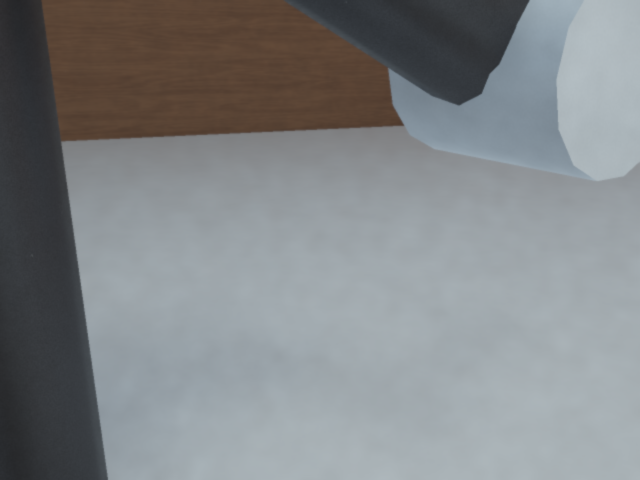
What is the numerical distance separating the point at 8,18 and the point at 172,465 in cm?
52.5

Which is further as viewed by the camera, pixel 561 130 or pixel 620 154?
pixel 620 154

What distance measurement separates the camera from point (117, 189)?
181.5 centimetres

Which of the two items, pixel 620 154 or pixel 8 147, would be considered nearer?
pixel 8 147

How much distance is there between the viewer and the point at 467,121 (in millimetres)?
349

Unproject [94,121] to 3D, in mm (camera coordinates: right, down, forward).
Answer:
(-708, -372, 2494)

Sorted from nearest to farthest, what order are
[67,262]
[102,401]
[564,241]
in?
1. [67,262]
2. [102,401]
3. [564,241]

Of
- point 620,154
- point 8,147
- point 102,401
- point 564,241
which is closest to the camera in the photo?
point 8,147

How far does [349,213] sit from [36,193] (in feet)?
4.505

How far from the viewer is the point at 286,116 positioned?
2797 mm

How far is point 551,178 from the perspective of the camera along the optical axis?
6.813ft

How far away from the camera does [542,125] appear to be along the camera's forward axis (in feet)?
1.034

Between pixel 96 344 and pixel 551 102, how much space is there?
0.773m

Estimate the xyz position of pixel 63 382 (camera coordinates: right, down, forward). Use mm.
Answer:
(-99, 55, 308)

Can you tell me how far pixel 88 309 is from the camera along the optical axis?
1079 mm

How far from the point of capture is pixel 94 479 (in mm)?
332

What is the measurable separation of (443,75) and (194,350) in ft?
2.259

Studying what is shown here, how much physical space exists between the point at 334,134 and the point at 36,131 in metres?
2.504

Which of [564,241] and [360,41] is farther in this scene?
[564,241]

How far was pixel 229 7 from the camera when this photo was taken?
8.542 ft

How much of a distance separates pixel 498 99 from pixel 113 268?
101.4 cm

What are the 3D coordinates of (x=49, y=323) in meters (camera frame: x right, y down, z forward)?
(-0.101, 0.031, 0.298)

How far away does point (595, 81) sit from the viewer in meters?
0.317
